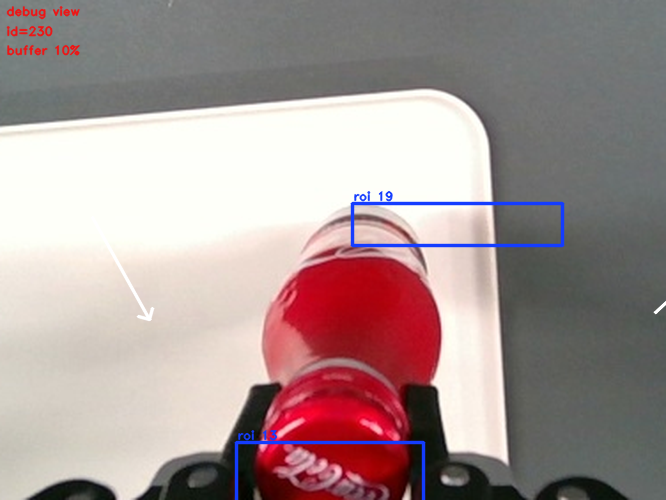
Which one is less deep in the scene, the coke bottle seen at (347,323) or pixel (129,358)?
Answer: The coke bottle seen at (347,323)
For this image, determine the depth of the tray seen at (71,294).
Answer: 0.382 m
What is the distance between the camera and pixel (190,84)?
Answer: 0.348 m
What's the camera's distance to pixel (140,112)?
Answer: 0.354 m
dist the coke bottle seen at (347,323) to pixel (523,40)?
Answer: 0.225 m
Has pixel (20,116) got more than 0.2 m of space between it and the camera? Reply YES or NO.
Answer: YES
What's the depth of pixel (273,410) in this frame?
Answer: 0.128 m
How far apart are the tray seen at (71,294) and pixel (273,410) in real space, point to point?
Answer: 0.285 m
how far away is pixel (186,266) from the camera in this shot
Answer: 0.371 m
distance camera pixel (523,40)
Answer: 0.325 m
